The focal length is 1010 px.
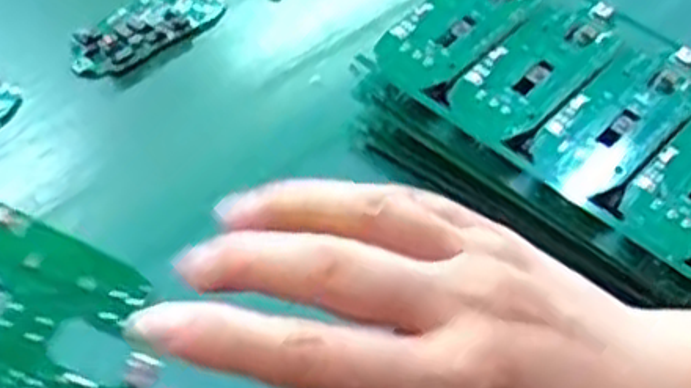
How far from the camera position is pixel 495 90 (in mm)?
468

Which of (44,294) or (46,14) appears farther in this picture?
(46,14)

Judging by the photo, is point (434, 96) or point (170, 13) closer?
point (434, 96)

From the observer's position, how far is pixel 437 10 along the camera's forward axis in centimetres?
49.9

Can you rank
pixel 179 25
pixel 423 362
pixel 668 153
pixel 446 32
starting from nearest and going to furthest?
pixel 423 362 → pixel 668 153 → pixel 446 32 → pixel 179 25

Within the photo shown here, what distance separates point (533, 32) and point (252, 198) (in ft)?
0.808

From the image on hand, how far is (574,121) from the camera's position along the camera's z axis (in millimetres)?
453

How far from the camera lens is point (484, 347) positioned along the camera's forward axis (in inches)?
10.25

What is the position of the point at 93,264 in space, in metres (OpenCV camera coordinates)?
(-0.072, 0.020, 0.299)

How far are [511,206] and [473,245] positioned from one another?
0.603 ft

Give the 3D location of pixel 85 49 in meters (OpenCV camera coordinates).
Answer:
(-0.145, -0.081, 0.571)

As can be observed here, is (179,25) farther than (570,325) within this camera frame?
Yes

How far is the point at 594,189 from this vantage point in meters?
0.431

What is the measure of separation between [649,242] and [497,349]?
0.575 ft

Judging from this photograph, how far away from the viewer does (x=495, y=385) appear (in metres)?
0.260

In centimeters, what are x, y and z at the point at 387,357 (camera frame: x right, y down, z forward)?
(1.1, 4.1, 25.7)

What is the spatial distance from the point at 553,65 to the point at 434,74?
5.7 centimetres

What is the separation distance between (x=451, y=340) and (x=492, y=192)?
0.218m

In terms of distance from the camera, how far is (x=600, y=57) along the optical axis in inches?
18.61

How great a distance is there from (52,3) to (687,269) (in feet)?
1.859

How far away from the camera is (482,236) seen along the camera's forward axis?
0.953 feet

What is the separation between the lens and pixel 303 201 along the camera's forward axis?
280 millimetres

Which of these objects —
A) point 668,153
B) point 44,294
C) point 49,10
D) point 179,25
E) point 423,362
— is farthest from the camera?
point 49,10
